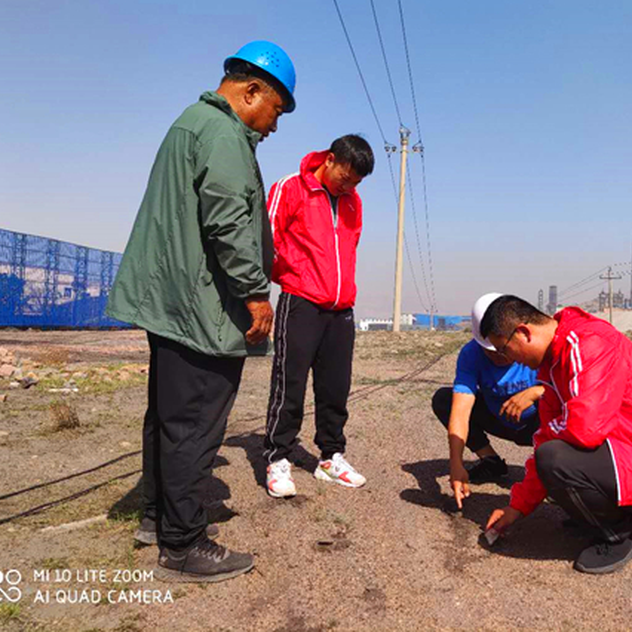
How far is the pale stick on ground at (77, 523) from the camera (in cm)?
278.9
